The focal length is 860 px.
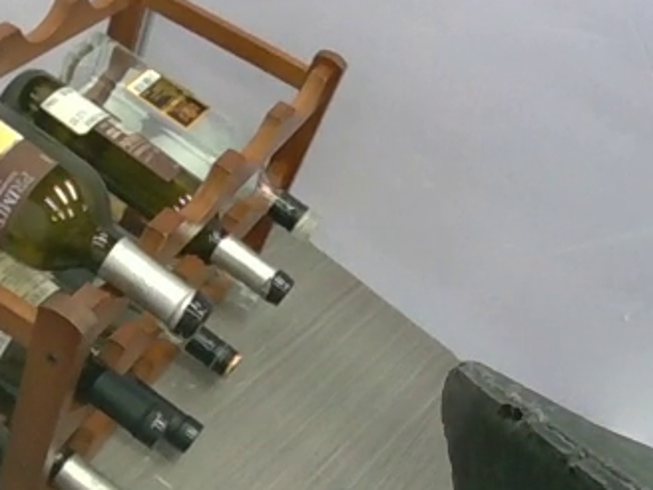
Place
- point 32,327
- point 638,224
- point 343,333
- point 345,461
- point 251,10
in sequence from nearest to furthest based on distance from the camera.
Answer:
point 32,327 < point 345,461 < point 638,224 < point 343,333 < point 251,10

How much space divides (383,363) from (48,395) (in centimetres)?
48.5

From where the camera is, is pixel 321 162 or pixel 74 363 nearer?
pixel 74 363

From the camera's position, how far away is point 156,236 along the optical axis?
1.748 ft

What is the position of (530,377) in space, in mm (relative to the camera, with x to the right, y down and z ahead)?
(218, 145, 980)

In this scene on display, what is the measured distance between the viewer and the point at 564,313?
93.3 cm

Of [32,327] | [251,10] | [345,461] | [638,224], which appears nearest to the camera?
[32,327]

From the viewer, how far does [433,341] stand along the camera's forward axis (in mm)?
973

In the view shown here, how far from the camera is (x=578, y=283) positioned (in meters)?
0.912

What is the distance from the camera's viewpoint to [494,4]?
854 mm

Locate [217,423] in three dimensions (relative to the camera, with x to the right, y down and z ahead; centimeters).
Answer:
(-9.9, 16.1, 77.0)

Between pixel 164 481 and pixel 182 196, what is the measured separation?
23.8 centimetres

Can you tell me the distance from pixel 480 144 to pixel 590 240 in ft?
0.465

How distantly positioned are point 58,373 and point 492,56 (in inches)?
22.41

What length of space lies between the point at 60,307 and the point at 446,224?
0.589 m

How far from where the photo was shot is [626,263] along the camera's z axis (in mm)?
881

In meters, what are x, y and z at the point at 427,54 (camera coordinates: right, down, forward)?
(0.098, -0.193, 0.905)

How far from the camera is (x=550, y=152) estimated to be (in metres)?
0.877

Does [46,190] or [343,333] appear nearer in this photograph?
[46,190]

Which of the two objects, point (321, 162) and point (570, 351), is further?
point (321, 162)

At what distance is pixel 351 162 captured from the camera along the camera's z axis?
998 millimetres

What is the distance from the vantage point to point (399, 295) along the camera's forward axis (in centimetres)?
99.6

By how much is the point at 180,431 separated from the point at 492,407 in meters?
0.610
